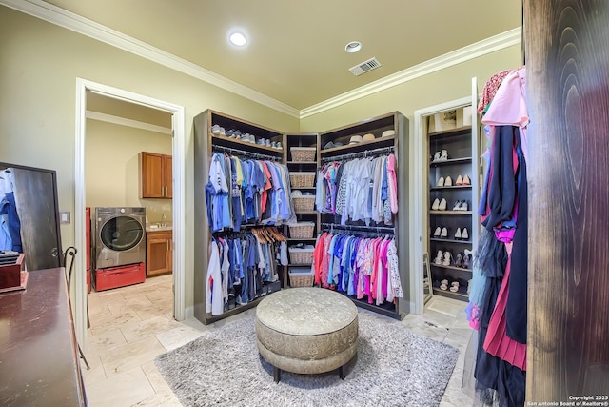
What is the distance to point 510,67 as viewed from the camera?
2.12 meters

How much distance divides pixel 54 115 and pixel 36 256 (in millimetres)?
1152

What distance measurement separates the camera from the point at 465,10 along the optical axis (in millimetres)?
1832

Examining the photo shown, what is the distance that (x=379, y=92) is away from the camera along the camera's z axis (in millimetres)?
2969

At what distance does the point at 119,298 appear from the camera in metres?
3.13

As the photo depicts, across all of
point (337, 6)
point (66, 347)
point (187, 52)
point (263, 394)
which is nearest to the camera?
point (66, 347)

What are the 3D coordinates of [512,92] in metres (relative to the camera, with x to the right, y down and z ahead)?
(0.91, -0.48, 0.99)

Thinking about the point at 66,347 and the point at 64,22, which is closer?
the point at 66,347

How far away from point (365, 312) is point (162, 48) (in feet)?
11.9

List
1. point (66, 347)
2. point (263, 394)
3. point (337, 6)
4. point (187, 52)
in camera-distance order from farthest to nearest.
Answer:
point (187, 52), point (337, 6), point (263, 394), point (66, 347)

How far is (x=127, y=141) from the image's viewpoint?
13.7 ft

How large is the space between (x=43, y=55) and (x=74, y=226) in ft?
4.52

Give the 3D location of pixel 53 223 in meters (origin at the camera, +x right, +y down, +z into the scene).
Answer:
(-1.88, 0.15, 1.71)

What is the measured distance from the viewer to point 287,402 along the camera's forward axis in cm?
145

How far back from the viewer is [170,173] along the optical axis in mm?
4473

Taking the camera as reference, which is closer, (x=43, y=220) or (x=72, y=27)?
(x=43, y=220)

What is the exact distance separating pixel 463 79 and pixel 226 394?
11.4 feet

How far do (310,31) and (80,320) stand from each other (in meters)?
3.24

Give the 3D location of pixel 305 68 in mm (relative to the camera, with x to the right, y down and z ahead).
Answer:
(16, -1551, 2605)

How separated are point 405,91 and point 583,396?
2.94 m

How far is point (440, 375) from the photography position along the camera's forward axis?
1681 millimetres

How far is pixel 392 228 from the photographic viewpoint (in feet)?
8.98
